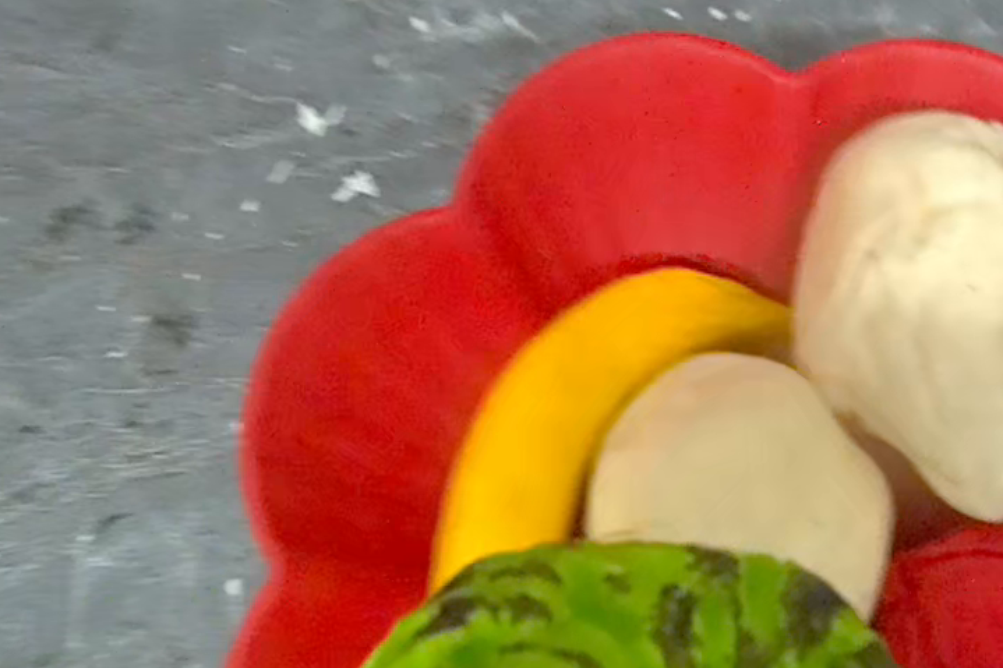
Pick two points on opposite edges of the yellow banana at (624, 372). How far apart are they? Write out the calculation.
Actual size ≈ 9.6 cm
Edge pixels: (432, 542), (732, 279)
Size in the image = √((732 − 432)² + (542 − 279)²) = 399 px
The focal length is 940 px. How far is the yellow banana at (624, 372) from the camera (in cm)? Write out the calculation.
Distance = focal length × actual size / size in the image = 940 × 9.6 / 399 = 22.6 cm
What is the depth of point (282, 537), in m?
0.204
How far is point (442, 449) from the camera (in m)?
0.239
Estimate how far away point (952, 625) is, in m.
0.194
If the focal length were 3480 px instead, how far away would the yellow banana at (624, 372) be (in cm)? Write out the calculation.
Distance = focal length × actual size / size in the image = 3480 × 9.6 / 399 = 83.7 cm
